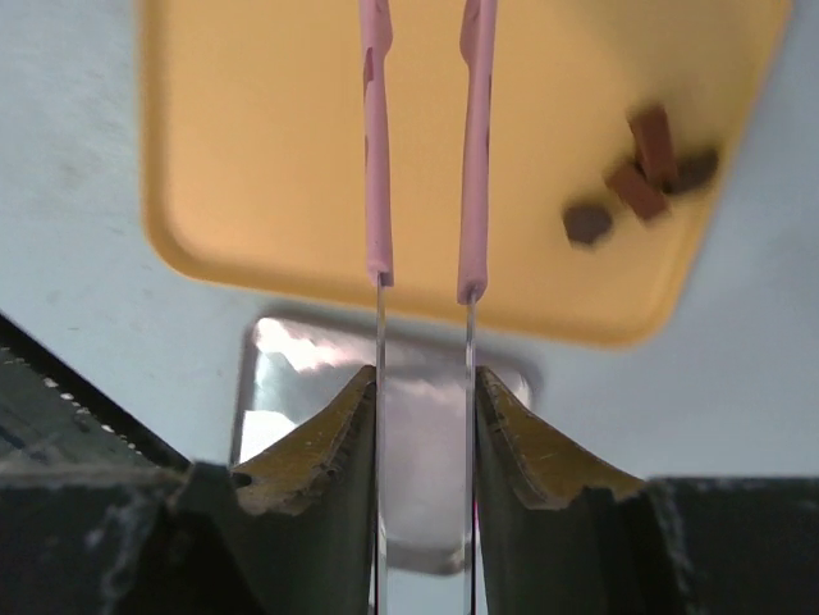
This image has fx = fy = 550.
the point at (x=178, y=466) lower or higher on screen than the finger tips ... lower
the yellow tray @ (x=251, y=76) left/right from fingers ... left: 90mm
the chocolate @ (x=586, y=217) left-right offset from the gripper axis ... right: 88mm
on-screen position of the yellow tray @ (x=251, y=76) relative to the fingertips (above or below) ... above
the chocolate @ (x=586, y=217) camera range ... 299mm
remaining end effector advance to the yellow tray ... 192mm
